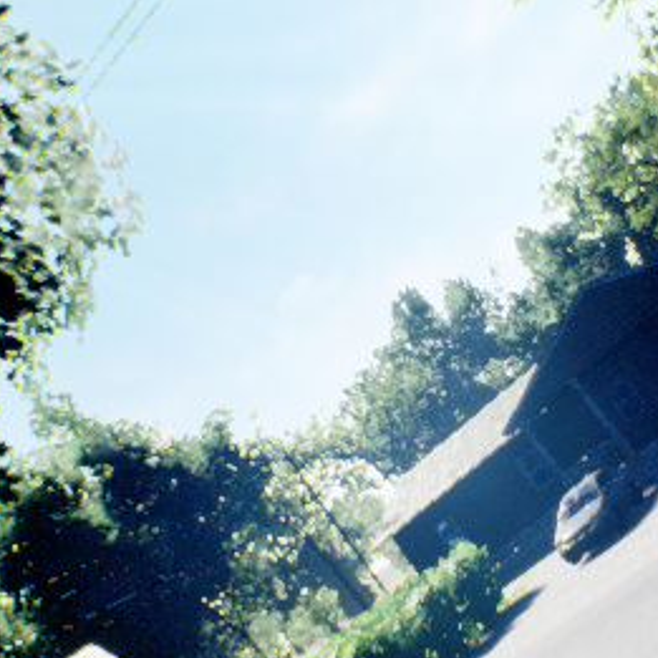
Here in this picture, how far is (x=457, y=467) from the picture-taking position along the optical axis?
115 feet

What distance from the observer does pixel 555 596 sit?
19325 mm

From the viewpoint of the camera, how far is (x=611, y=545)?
20178 mm

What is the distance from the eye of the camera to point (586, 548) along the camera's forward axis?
2072 centimetres

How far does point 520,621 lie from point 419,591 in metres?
2.93

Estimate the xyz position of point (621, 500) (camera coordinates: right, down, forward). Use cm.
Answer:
(852, 495, 2210)

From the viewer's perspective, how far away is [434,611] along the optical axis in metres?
21.8

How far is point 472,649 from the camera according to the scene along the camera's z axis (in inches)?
849

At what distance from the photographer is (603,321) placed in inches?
1053

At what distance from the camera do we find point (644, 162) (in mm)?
70252

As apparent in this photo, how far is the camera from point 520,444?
3361 cm

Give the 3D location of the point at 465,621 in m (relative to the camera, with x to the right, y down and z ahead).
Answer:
(4.28, 8.96, 24.05)

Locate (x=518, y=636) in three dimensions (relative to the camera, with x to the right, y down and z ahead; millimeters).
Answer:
(4390, 7031, 17732)
